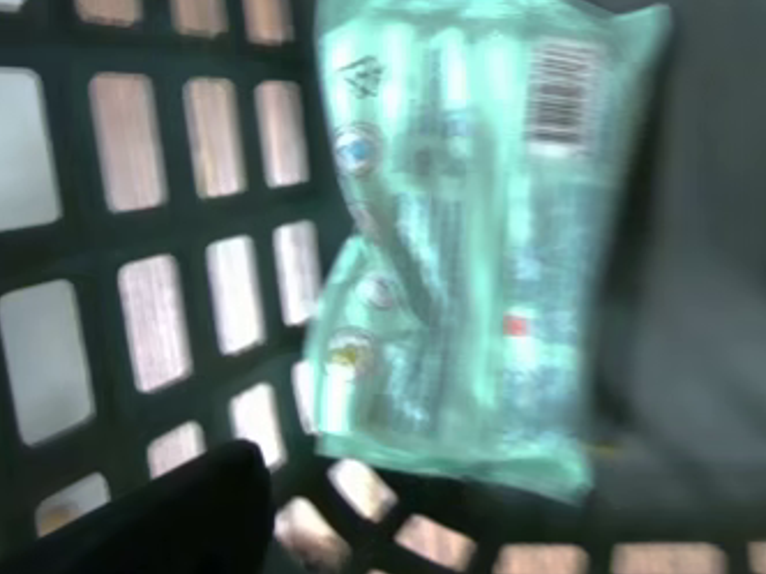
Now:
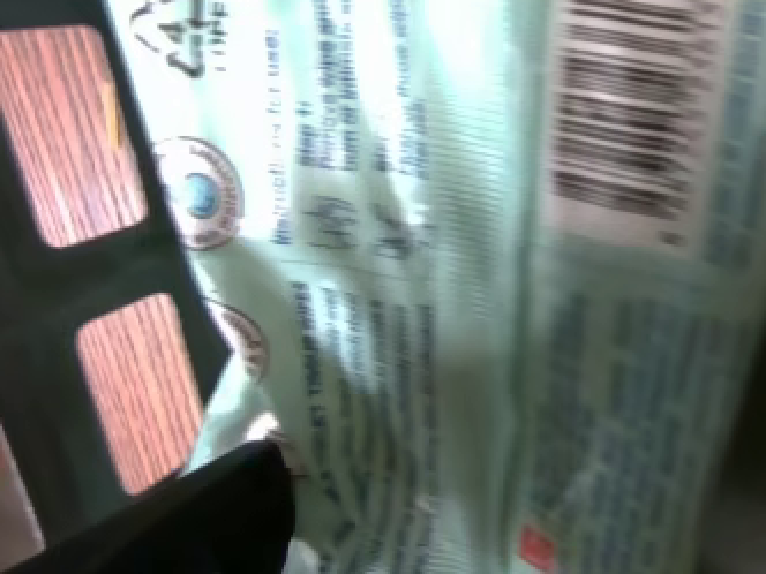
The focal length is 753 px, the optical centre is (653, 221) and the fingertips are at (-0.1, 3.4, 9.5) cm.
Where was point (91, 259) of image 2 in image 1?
[220, 206]
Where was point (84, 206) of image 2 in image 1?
[220, 178]
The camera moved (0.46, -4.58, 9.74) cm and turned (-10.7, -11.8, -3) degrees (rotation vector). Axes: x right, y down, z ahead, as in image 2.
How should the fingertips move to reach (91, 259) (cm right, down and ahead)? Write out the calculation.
Same point in image 1: (220, 206)
Lens distortion: small
With the camera's turn undone = (220, 206) rotated by (10.7, 11.8, 3) degrees = (405, 53)
Parallax in x = 405 - 91 = 314 px
Pixels from centre = 405 - 653 = -248 px
Depth = (focal length * move right - pixels from centre * move ahead) / parallax = (753 * 0.46 - (-248) * 9.74) / 314 = (346.38 - (-2415.52)) / 314 = 2761.9 / 314 = 8.8 cm
Right of the camera = (x - centre x) * depth / focal length = (91 - 653) * 8.8 / 753 = -6.6 cm
Down from the camera = (y - centre y) * depth / focal length = (259 - 221) * 8.8 / 753 = 0.4 cm
From the fingertips = (right, down, depth) - fingertips = (-6.6, 0.4, 8.8) - (-0.1, 3.4, 9.5) = (-6.5, -3.0, -0.7) cm
Between the fingers? no
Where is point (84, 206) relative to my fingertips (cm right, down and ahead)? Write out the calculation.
Same point in image 1: (220, 178)
Lens distortion: small
With the camera's turn undone = (220, 178) rotated by (10.7, 11.8, 3) degrees = (404, 26)
Parallax in x = 404 - 84 = 320 px
Pixels from centre = 404 - 653 = -249 px
Depth = (focal length * move right - pixels from centre * move ahead) / parallax = (753 * 0.46 - (-249) * 9.74) / 320 = (346.38 - (-2425.26)) / 320 = 2771.64 / 320 = 8.7 cm
Right of the camera = (x - centre x) * depth / focal length = (84 - 653) * 8.7 / 753 = -6.6 cm
Down from the camera = (y - centre y) * depth / focal length = (206 - 221) * 8.7 / 753 = -0.2 cm
From the fingertips = (right, down, depth) - fingertips = (-6.6, -0.2, 8.7) - (-0.1, 3.4, 9.5) = (-6.5, -3.6, -0.8) cm
Between the fingers? no
